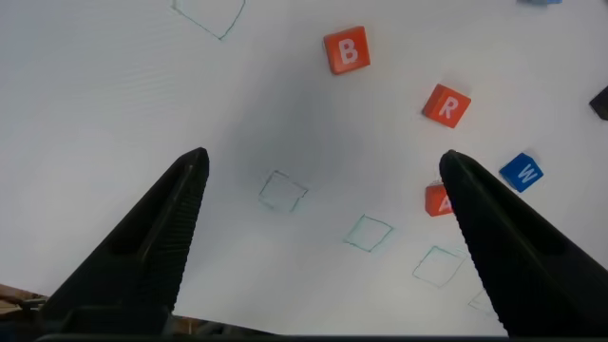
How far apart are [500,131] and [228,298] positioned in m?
0.346

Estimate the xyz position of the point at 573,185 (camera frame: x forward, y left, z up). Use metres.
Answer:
(0.351, -0.317, -0.018)

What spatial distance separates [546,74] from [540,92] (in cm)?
1.7

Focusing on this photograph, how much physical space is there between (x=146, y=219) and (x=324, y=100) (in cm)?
20.7

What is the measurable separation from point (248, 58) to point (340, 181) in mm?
144

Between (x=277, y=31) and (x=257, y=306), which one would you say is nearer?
(x=277, y=31)

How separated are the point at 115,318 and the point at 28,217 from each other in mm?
305

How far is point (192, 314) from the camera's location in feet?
1.184

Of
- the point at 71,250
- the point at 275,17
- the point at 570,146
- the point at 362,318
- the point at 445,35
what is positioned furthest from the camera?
the point at 362,318

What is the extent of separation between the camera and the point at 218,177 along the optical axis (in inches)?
11.32

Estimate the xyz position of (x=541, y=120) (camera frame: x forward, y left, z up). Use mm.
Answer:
(305, -245, 50)

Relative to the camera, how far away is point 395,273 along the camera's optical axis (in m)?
0.376

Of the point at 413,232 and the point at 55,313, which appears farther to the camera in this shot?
the point at 413,232

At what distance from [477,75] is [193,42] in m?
0.246

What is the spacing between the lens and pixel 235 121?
26.6cm

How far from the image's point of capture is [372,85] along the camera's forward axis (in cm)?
26.7

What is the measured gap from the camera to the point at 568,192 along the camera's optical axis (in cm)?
35.4

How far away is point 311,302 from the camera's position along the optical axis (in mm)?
380

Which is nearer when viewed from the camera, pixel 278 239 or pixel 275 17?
pixel 275 17

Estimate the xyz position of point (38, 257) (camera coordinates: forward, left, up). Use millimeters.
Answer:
(299, 256, -87)

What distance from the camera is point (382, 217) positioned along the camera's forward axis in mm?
334

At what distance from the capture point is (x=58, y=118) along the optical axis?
9.69 inches

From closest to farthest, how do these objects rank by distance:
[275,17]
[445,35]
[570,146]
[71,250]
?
1. [275,17]
2. [445,35]
3. [71,250]
4. [570,146]
